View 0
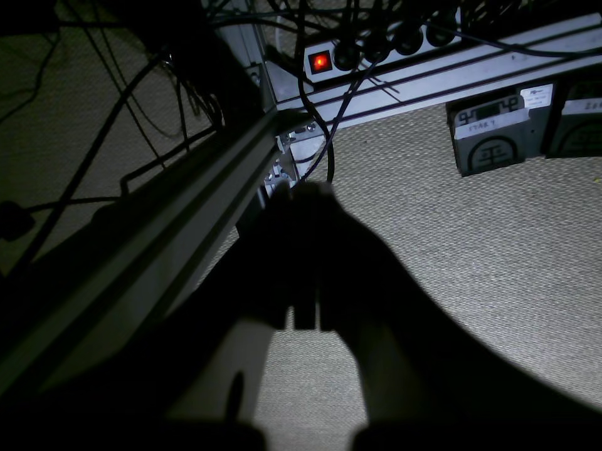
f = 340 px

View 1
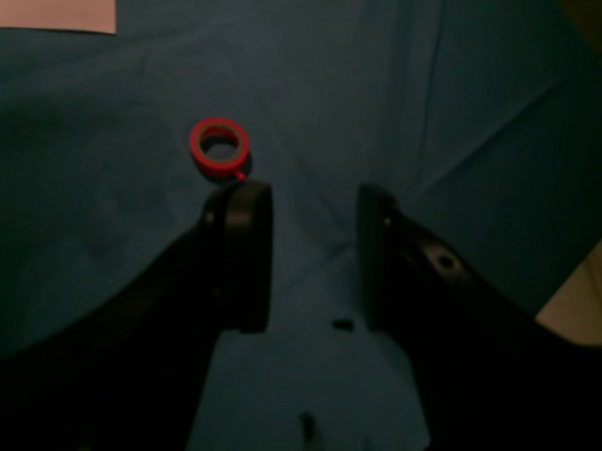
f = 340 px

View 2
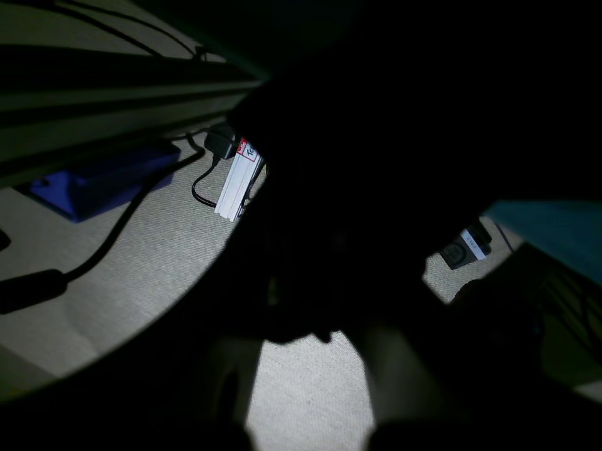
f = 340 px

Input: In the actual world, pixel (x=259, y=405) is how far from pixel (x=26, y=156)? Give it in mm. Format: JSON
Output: {"answer_mm": 1159}
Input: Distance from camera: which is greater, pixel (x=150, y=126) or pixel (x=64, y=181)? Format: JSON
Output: {"answer": "pixel (x=150, y=126)"}
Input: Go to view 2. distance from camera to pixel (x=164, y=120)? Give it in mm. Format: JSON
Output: {"answer_mm": 308}
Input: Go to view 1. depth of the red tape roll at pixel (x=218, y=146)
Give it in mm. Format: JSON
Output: {"answer_mm": 286}
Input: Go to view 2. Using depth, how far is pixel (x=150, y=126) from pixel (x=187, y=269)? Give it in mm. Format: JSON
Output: {"answer_mm": 914}
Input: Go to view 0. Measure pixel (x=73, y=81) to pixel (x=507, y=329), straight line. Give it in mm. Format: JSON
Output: {"answer_mm": 910}
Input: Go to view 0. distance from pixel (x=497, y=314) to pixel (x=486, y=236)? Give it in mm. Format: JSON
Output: {"answer_mm": 179}
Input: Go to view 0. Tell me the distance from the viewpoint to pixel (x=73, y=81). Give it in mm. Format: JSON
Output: {"answer_mm": 585}
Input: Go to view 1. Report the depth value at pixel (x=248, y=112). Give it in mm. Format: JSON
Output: {"answer_mm": 308}
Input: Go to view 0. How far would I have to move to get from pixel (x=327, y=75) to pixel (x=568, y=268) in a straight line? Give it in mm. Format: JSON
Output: {"answer_mm": 553}
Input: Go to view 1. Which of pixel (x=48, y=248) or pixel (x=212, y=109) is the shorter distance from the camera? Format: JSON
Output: {"answer": "pixel (x=48, y=248)"}
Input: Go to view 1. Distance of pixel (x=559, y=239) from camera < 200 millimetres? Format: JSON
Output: {"answer": false}
